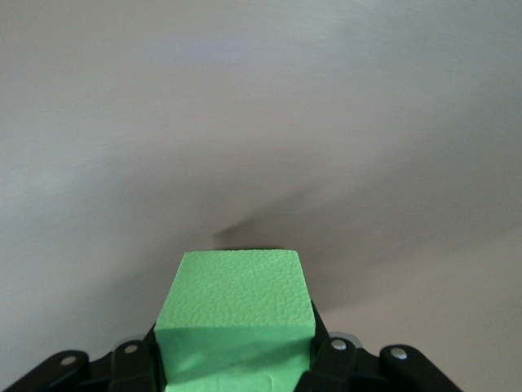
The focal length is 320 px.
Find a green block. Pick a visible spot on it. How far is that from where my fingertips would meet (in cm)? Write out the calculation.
Where the fingertips would meet: at (242, 312), depth ≈ 16.4 cm
Green block: at (234, 330), depth ≈ 11.6 cm
Ahead = object depth - fingertip depth = 11.6 - 16.4 = -4.8 cm
Right of the fingertips ≈ 0.0 cm
Down from the fingertips ≈ -1.1 cm
Straight-line distance = √(ahead² + right² + down²) = √((-4.8)² + 0.0² + (-1.1)²) = 4.9 cm
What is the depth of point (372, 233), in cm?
18.7
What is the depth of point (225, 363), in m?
0.119
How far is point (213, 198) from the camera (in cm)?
18.0
